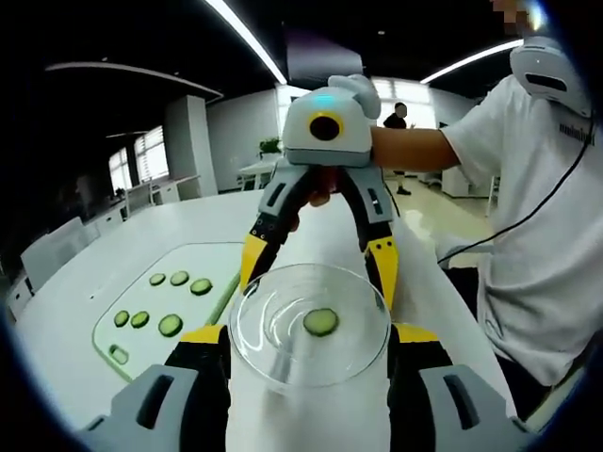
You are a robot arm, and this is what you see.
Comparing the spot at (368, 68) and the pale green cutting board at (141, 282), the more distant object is the spot at (368, 68).
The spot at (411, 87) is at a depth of 11.3 feet.
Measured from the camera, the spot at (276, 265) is 0.9 feet away.
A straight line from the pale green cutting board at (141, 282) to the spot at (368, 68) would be 16.9 feet long.
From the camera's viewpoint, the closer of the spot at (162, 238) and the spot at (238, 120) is the spot at (162, 238).
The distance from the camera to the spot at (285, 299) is 0.5 feet.
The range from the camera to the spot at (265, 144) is 8.8 feet.
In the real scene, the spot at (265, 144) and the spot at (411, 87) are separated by 12.9 feet, point to point.
